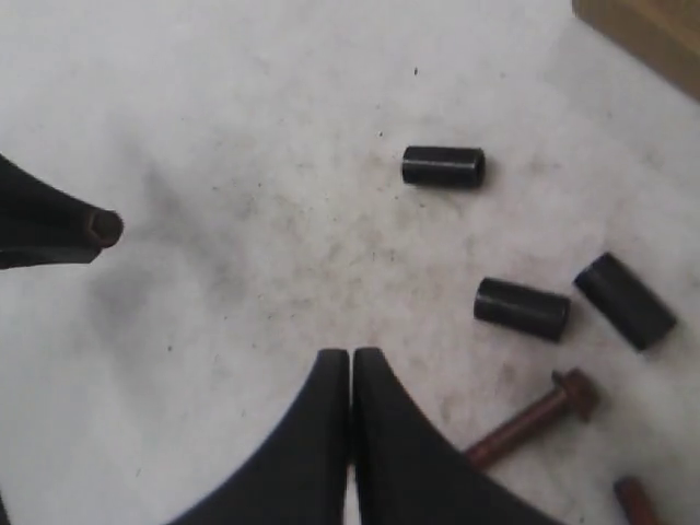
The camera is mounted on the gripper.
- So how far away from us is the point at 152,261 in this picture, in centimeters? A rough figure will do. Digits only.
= 31
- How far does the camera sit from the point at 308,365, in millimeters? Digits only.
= 258
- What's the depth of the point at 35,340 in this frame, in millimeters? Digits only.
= 341
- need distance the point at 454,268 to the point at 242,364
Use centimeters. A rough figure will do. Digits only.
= 12
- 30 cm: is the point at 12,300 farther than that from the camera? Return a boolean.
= true
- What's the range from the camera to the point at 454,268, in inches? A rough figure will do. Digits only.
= 9
